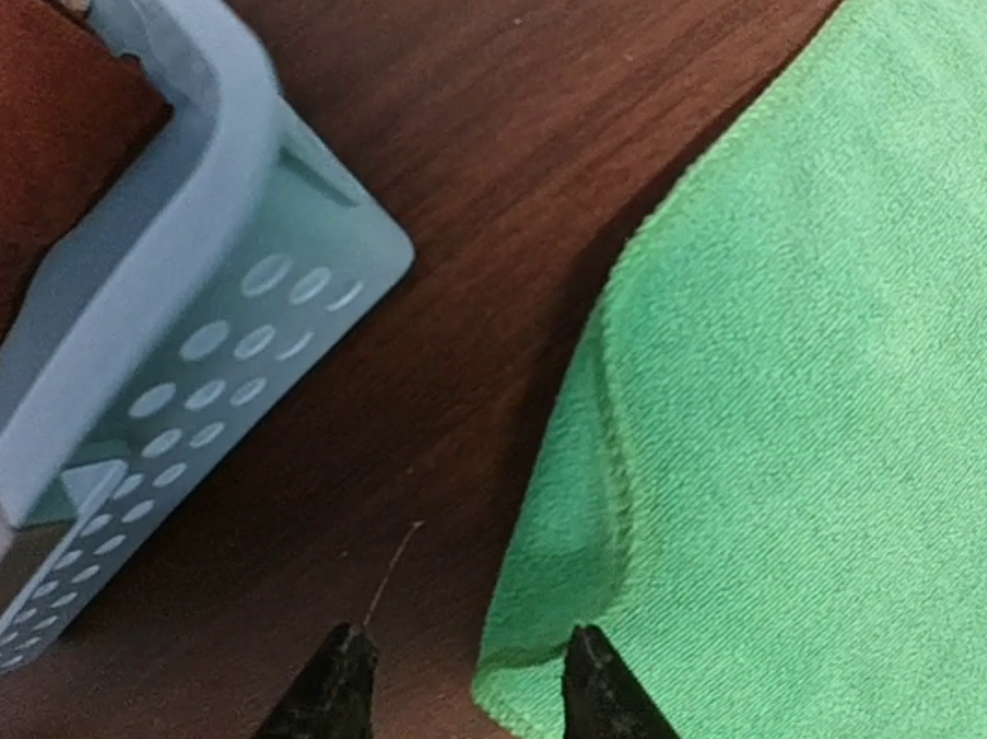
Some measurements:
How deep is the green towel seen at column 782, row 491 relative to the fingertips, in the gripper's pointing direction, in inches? 1.1 inches.
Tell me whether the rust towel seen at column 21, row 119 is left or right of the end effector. Left.
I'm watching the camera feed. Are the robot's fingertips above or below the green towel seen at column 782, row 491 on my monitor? Below.
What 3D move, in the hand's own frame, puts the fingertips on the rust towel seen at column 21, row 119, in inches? 4.3 inches left, 3.3 inches up and 2.7 inches forward.
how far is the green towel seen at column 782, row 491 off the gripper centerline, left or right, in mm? 65 millimeters right.
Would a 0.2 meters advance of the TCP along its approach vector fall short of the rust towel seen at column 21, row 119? No.
